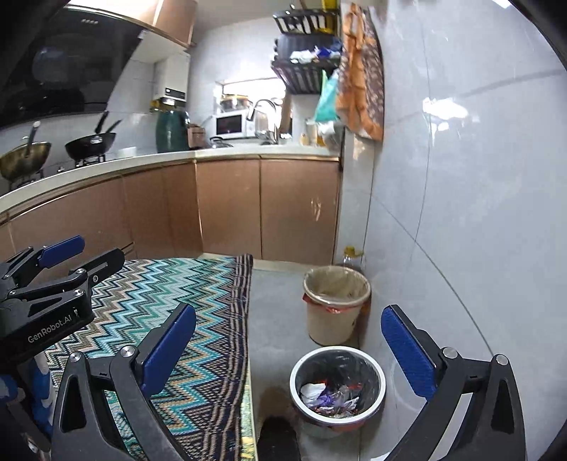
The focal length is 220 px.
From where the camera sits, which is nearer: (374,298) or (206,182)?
(374,298)

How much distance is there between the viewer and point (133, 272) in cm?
51.2

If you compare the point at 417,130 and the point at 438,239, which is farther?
the point at 417,130

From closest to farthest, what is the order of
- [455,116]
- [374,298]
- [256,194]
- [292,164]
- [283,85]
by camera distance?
1. [455,116]
2. [374,298]
3. [292,164]
4. [256,194]
5. [283,85]

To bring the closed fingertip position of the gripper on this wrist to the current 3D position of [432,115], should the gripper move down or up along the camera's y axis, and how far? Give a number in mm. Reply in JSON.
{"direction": "up", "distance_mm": 288}

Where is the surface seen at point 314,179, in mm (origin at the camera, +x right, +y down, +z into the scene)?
(138, -339, 1167)

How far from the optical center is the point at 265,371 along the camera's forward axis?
748 mm

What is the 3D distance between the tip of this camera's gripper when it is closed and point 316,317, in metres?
0.752

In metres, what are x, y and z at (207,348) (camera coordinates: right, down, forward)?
(-0.137, 0.180, 0.320)

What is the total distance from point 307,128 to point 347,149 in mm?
794

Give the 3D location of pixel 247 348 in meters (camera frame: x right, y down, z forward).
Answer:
(-0.072, 0.184, 0.340)

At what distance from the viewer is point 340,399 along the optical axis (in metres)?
0.505

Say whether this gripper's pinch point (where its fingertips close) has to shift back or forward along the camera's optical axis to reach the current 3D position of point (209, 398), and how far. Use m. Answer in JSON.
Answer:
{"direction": "forward", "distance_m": 0.104}

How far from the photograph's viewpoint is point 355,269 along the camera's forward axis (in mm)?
1011

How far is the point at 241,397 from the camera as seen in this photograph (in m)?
0.249

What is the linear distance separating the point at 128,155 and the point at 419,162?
150.1 cm

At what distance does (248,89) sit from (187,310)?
2.054m

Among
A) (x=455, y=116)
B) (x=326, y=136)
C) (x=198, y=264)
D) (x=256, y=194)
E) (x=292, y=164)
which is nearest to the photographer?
(x=455, y=116)

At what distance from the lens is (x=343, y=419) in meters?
0.352

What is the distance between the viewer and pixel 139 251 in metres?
0.867

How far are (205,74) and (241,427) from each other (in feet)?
7.580

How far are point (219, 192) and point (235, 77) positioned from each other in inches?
45.69

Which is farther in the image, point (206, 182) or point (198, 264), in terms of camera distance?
point (206, 182)

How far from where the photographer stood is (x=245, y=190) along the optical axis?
1.262 m

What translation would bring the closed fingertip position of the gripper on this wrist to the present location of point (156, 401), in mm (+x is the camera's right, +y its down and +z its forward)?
(-193, 194, 77)

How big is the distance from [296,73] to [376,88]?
2.127 feet

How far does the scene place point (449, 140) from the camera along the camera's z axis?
268 millimetres
